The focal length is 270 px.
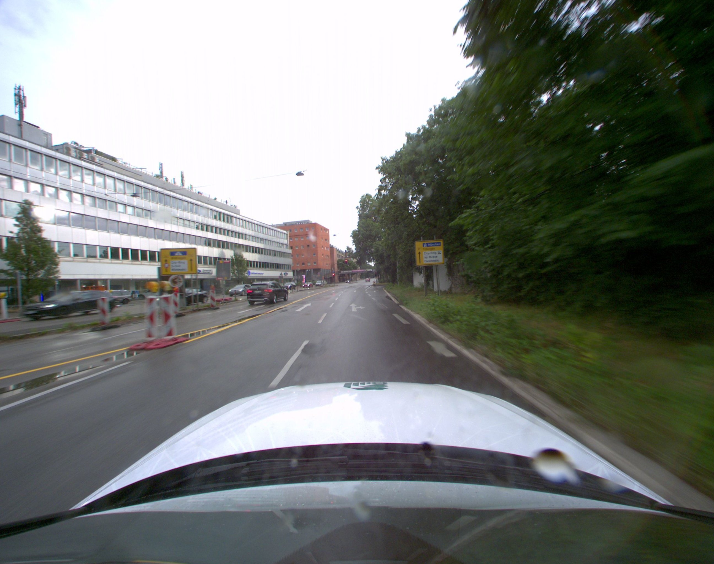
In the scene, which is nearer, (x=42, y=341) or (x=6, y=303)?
(x=42, y=341)

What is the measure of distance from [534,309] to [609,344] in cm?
488

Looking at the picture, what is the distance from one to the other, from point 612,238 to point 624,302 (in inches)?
136

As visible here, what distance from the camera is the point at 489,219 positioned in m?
7.71

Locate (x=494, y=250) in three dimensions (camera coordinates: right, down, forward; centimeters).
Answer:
(416, -92, 841)

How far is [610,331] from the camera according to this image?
5.61 metres

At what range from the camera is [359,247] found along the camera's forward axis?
7869 centimetres

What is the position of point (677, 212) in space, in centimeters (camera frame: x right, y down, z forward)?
(401, -85, 339)

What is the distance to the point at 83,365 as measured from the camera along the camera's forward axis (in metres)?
5.26

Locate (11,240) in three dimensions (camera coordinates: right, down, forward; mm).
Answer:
(-38077, -4322, 29030)

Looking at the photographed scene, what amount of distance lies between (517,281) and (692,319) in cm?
612

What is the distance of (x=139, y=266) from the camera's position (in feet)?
124

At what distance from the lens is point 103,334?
8.80 m

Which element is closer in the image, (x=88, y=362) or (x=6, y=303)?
(x=88, y=362)

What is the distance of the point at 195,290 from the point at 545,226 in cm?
1694

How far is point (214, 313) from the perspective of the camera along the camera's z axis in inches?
546

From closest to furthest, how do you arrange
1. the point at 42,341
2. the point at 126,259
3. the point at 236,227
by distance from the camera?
1. the point at 42,341
2. the point at 126,259
3. the point at 236,227

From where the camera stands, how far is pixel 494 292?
1130 cm

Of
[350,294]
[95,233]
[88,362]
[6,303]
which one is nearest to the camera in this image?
[88,362]

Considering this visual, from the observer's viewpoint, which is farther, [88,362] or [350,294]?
[350,294]

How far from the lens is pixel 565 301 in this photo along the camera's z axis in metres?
8.19

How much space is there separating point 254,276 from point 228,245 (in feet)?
33.4

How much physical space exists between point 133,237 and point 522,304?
4698 centimetres
